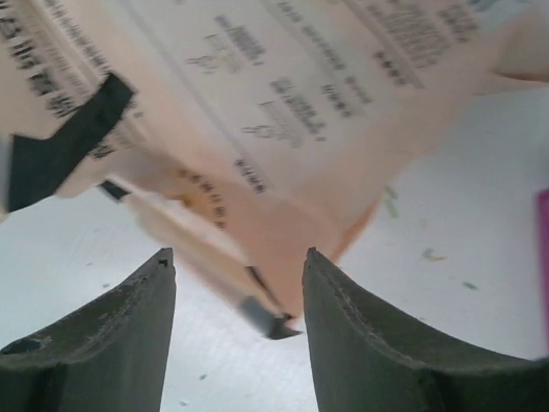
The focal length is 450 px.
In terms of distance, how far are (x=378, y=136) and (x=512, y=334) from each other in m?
0.152

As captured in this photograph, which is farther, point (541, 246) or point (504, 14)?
point (541, 246)

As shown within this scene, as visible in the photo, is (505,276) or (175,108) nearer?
(175,108)

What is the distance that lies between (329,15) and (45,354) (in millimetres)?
180

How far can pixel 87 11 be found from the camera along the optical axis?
205 millimetres

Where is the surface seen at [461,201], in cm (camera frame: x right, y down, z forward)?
(10.6, -0.3, 26.2)

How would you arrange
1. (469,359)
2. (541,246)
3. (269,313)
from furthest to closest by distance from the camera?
1. (541,246)
2. (269,313)
3. (469,359)

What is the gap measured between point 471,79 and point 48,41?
18.9cm

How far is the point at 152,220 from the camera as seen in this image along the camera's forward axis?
0.615 ft

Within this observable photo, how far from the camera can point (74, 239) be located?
11.99 inches

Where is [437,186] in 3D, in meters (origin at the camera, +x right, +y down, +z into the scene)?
(0.093, -0.011, 0.264)

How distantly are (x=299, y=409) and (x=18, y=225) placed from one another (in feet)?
0.766

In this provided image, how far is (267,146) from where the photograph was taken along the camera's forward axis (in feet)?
0.678

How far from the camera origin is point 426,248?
26.7 cm

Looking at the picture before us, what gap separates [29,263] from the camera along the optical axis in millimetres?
312

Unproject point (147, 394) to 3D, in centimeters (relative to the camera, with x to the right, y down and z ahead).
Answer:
(-2.9, 4.3, 10.1)

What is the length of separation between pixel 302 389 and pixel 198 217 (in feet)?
0.507

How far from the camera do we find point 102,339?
7.5 cm

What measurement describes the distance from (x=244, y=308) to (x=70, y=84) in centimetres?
13.2

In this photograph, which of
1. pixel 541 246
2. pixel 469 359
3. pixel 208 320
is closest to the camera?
pixel 469 359

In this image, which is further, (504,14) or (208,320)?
(208,320)

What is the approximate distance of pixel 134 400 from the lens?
88mm

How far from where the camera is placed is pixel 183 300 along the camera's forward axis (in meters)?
0.294
